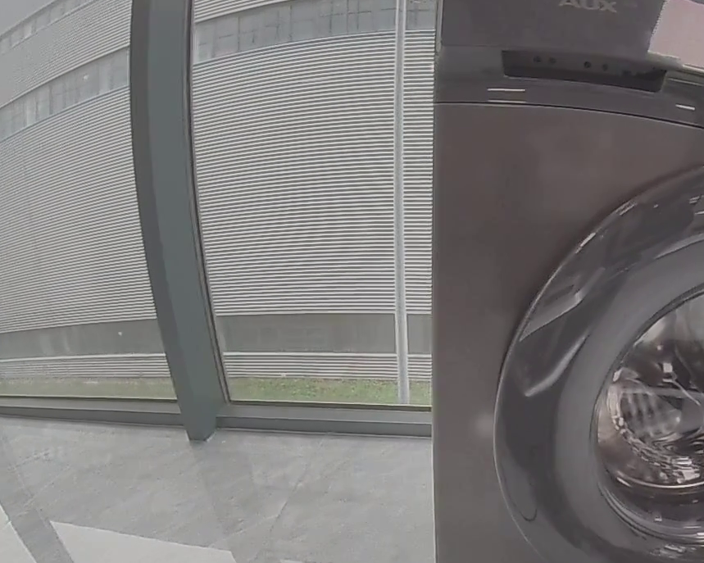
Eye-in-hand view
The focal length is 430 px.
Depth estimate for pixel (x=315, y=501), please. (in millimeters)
approximately 915 mm
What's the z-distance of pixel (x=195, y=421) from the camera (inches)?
approximately 49.1 in
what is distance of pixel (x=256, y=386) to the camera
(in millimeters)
approximately 1345 mm
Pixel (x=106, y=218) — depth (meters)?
approximately 1.349 m
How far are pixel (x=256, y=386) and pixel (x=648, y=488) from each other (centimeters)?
approximately 117.3 cm
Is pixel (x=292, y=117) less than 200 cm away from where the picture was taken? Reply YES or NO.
YES
